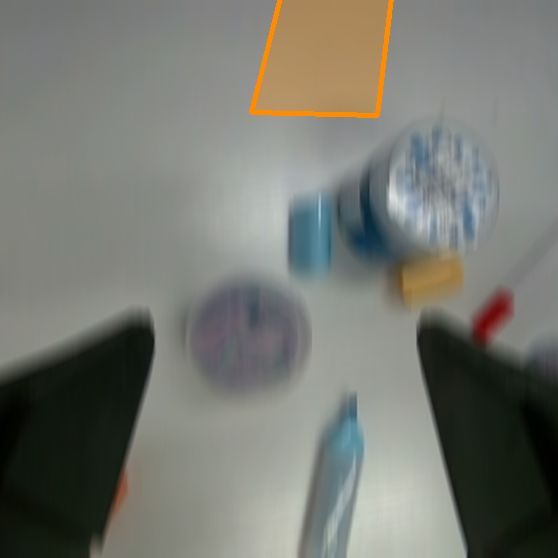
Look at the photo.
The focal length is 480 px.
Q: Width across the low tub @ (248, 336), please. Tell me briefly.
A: A grasp on the low tub @ (248, 336) requires a jaw opening of about 5.8 cm.
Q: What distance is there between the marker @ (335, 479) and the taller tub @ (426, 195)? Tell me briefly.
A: The taller tub @ (426, 195) lies at a distance from the marker @ (335, 479) of about 16.4 cm.
